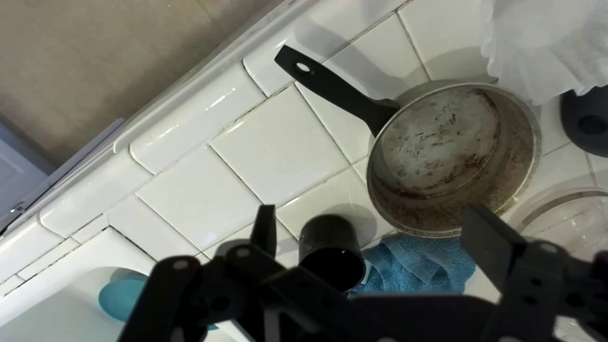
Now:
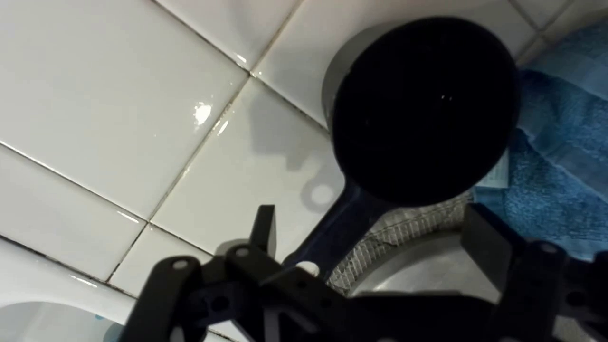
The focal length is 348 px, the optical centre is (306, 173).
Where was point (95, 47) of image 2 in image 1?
[210, 187]
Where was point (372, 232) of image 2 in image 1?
hidden
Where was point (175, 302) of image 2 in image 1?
on the gripper
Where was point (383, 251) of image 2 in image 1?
hidden
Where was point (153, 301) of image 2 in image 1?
on the gripper
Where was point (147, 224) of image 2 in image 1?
[201, 251]
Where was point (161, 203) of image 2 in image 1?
[211, 245]
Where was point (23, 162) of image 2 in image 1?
[158, 216]
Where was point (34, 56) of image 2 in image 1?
[184, 184]
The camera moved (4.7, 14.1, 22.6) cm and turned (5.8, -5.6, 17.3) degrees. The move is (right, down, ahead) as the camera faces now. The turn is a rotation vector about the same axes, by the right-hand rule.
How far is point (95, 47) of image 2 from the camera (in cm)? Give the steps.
Match in image 1: (210, 187)
Lens distortion: small
With the camera's turn undone = (210, 187) rotated by (-5.8, 5.6, -17.3) degrees = (258, 244)
Shift in y = 244 - 47 = 197 px
Pixels from centre = 244 - 173 = 71 px
Depth = (focal length · move down - pixels from centre · move ahead) / shift = (348 · 14.1 - 71 · 22.6) / 197 = (4906.8 - 1604.6) / 197 = 3302.2 / 197 = 16.8 cm
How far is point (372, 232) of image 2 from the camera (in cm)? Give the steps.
Match in image 1: hidden, so can't triangulate
Depth by eye ≈ 21.9 cm
